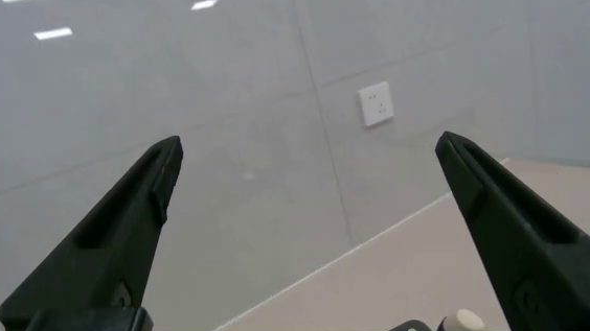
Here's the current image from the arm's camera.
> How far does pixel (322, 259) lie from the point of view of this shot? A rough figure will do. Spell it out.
eighty centimetres
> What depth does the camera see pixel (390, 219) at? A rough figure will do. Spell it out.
ninety centimetres
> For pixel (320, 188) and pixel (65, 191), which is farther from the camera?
pixel (320, 188)
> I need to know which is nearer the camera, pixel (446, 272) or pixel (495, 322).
pixel (495, 322)
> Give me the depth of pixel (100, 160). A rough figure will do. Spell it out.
fifty-five centimetres
